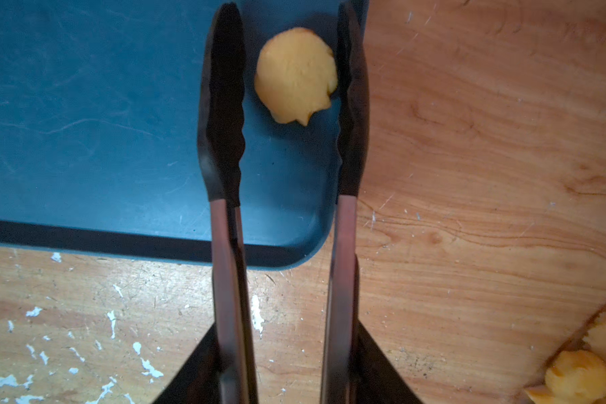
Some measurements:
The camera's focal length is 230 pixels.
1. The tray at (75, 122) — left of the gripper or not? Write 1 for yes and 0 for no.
1
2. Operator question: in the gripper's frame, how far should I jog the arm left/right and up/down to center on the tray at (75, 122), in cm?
12 centimetres to the left / 7 centimetres up
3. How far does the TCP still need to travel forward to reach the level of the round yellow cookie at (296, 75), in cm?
6 centimetres
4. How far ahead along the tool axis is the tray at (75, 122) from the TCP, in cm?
7 centimetres
